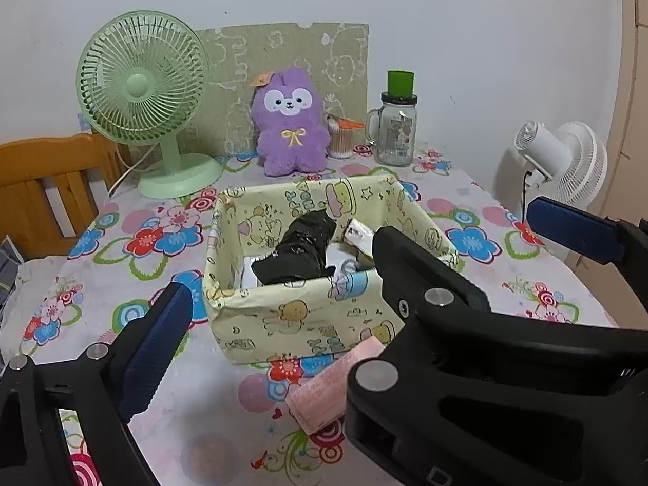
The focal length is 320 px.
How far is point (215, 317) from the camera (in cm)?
20.4
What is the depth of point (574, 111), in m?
0.782
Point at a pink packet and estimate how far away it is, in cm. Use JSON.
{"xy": [319, 402], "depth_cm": 20.8}
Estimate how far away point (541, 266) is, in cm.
33.3
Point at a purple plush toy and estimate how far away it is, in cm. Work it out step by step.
Pixel: (287, 108)
Edges: (257, 127), (321, 117)
Span in the image = √((321 − 257)² + (127 − 117)²) = 65 px
Actual span ≈ 12.2 cm
Distance = focal length × actual span / span in the image = 320 × 12.2 / 65 = 60.1 cm
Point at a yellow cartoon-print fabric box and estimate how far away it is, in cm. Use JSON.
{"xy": [319, 316], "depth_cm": 21.9}
